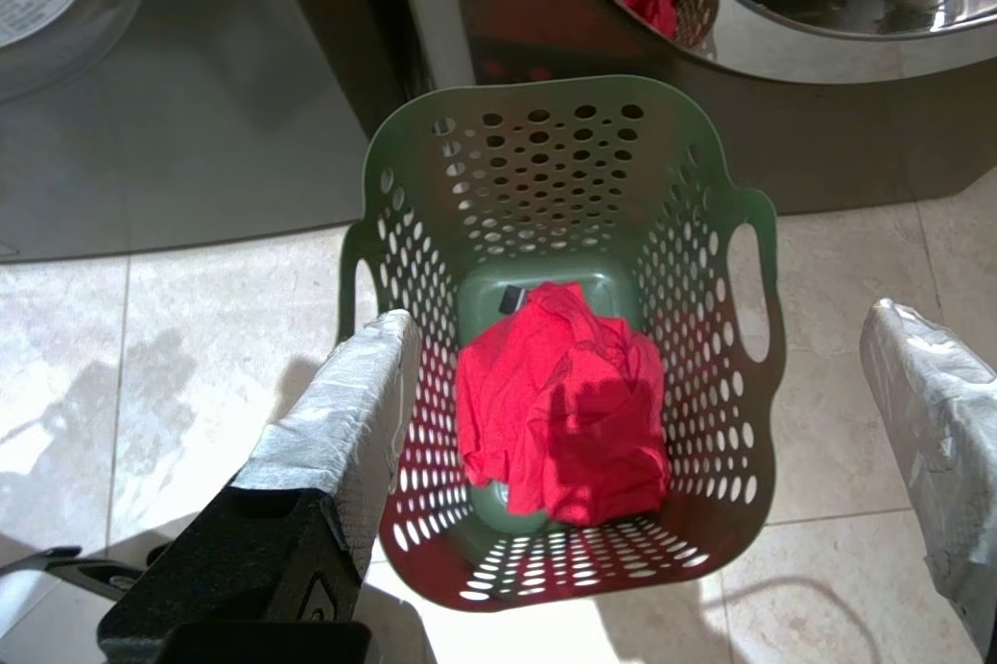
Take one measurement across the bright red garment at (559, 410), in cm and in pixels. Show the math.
Actual size ≈ 26.1 cm
Endpoints: (552, 283), (567, 524)
Size in the image = √((567 − 552)² + (524 − 283)²) = 241 px
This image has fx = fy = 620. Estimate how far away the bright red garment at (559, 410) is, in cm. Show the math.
Depth = focal length × actual size ÷ size in the image = 620 × 26.1 ÷ 241 = 67.1 cm
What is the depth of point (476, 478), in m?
0.647
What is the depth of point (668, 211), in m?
0.584
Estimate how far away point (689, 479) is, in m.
0.589
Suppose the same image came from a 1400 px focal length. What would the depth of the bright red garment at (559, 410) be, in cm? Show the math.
Depth = focal length × actual size ÷ size in the image = 1400 × 26.1 ÷ 241 = 151.6 cm
